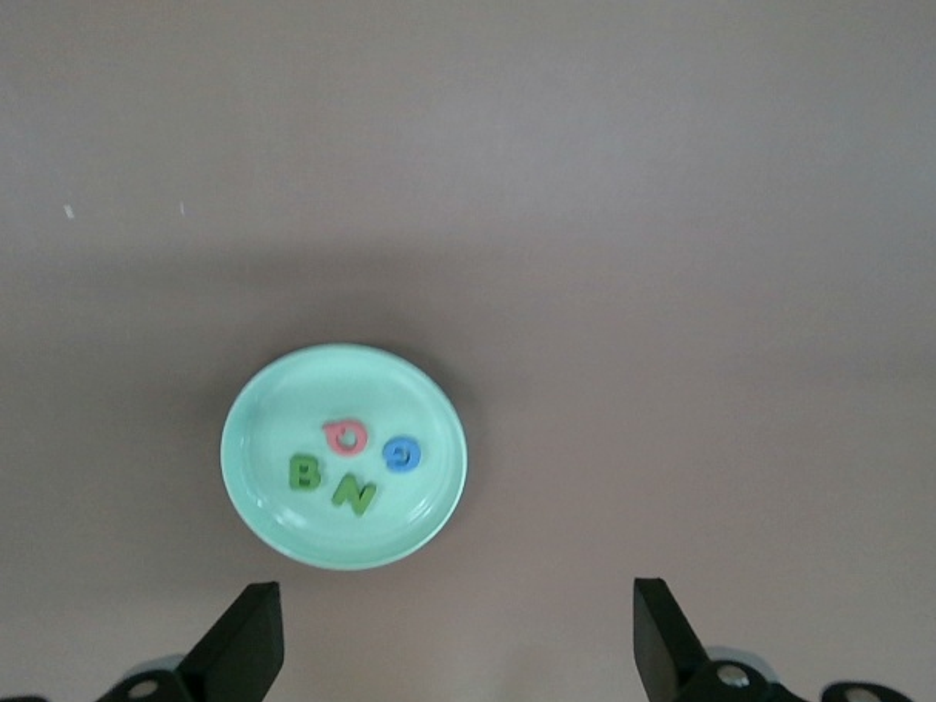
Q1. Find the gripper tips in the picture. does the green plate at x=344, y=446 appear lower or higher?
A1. In the picture, the green plate at x=344, y=446 appears higher than the gripper tips.

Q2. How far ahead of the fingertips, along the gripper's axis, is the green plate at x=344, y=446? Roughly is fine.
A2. Approximately 34 cm.

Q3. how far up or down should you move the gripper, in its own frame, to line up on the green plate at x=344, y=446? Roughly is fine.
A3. Move the gripper 4 cm down.

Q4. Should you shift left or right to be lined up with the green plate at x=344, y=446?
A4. Easy: left.

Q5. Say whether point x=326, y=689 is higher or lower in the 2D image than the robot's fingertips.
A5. Point x=326, y=689 is lower in the 2D image.

